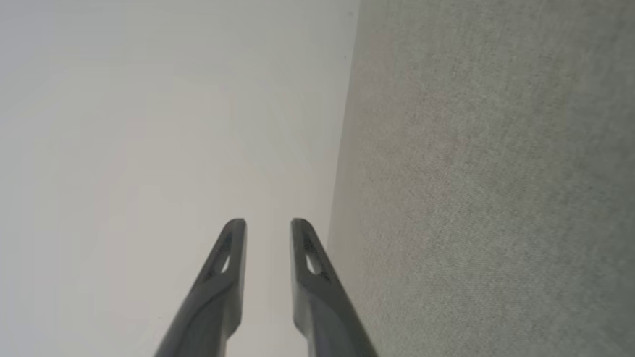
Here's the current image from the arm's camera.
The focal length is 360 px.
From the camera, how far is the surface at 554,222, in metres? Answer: 0.146
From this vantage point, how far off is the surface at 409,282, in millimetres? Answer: 251
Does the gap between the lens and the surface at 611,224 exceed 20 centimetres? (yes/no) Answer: no
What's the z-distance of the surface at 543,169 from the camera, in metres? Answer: 0.149
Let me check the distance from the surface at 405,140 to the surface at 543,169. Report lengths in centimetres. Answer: 10.8
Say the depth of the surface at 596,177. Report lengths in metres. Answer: 0.130
